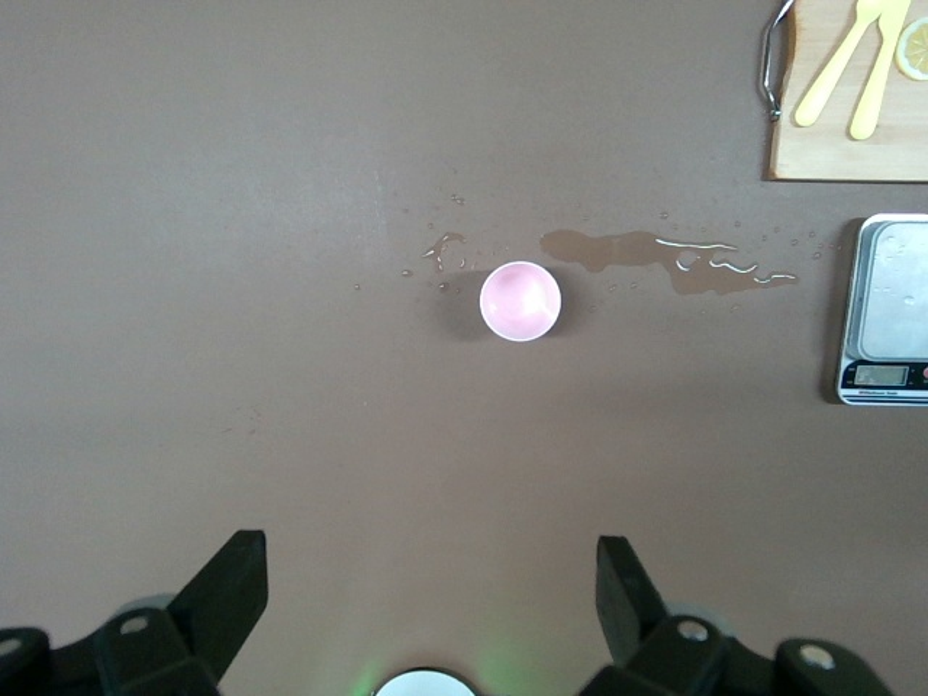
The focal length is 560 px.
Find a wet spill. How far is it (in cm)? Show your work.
Position in the image: (698, 267)
Edge pixels: (542, 246), (796, 281)
Size in pixels = √((796 − 542)² + (281 − 246)²) = 256 px
True size ≈ 28.0 cm
Depth = focal length × true size ÷ size in pixels = 560 × 28.0 ÷ 256 = 61.2 cm
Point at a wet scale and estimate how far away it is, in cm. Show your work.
Position in the image: (885, 348)
Edge pixels: (882, 215), (882, 405)
Size in pixels = 405 − 215 = 190 px
True size ≈ 20.4 cm
Depth = focal length × true size ÷ size in pixels = 560 × 20.4 ÷ 190 = 60.1 cm
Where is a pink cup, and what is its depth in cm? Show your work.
Position in the image: (519, 296)
Edge pixels: (480, 301), (560, 301)
Size in pixels = 560 − 480 = 80 px
True size ≈ 7.9 cm
Depth = focal length × true size ÷ size in pixels = 560 × 7.9 ÷ 80 = 55.3 cm
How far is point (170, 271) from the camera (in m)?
0.63
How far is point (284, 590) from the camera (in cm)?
70.3
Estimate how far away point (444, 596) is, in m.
0.70
